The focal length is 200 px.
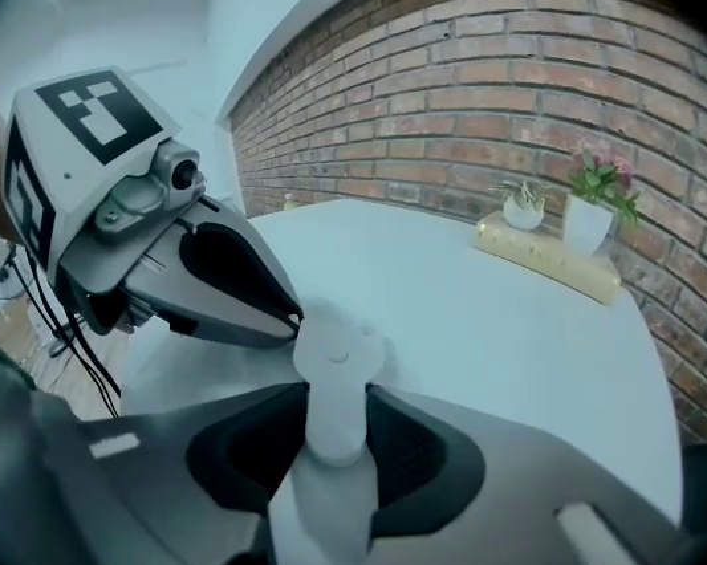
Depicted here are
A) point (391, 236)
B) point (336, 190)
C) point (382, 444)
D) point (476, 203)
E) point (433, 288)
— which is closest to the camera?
point (382, 444)

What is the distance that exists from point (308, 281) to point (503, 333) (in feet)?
0.664

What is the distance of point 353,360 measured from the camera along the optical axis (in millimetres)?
110

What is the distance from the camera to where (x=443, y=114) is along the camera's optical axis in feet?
1.167

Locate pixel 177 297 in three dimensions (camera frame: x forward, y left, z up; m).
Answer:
(0.077, 0.085, -0.007)

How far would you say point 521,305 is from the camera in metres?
0.178

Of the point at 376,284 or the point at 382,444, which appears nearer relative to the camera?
the point at 382,444

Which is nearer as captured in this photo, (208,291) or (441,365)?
(208,291)

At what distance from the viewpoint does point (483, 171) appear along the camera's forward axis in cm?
35.3

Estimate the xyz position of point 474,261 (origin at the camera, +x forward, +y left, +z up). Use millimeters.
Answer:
(261, -170, 30)

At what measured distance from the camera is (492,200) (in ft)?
1.194

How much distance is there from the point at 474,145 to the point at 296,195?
0.827 metres

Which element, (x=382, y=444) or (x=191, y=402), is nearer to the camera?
(x=382, y=444)

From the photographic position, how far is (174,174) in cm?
7.9

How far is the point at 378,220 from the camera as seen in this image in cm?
42.8

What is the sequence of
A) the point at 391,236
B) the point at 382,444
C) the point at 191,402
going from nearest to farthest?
the point at 382,444
the point at 191,402
the point at 391,236

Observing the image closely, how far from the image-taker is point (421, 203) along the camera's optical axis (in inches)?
19.51

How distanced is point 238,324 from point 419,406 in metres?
0.097

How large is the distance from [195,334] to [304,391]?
68mm

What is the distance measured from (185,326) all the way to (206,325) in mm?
13

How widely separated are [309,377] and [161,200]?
0.134m

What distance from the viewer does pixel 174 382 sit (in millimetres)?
113

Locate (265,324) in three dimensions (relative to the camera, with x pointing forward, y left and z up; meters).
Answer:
(0.111, 0.052, -0.025)
